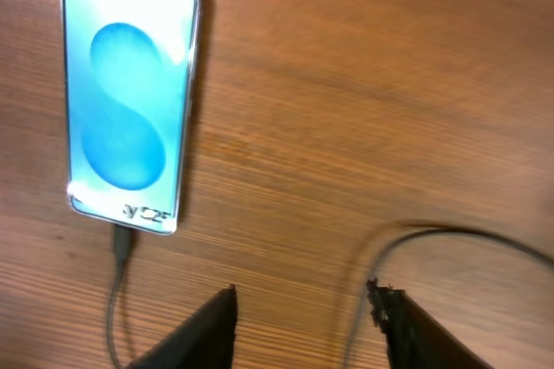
- claw alignment to the phone at (129, 36) (millimeters): left by 95, up by 70
- tool tip to the phone at (129, 36) along axis (millimeters): 113
